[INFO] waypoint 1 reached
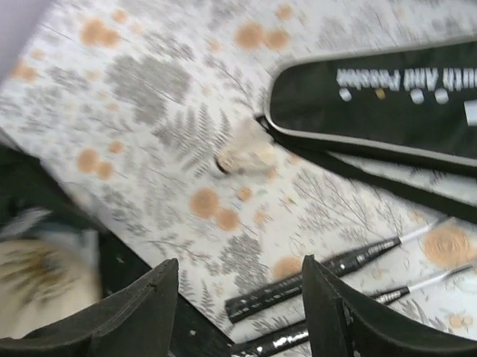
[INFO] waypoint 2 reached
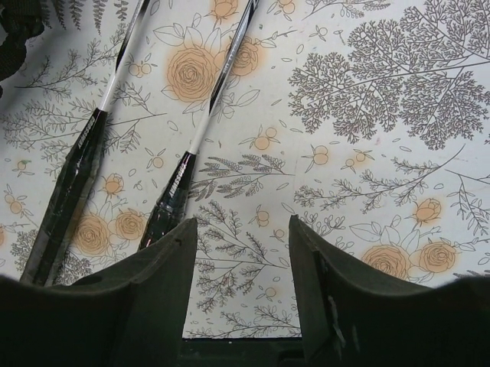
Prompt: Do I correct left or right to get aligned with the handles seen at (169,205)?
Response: Left

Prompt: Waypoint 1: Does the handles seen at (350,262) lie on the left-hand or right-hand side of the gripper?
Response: Right

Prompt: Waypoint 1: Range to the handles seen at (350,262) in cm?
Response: 38.2 centimeters

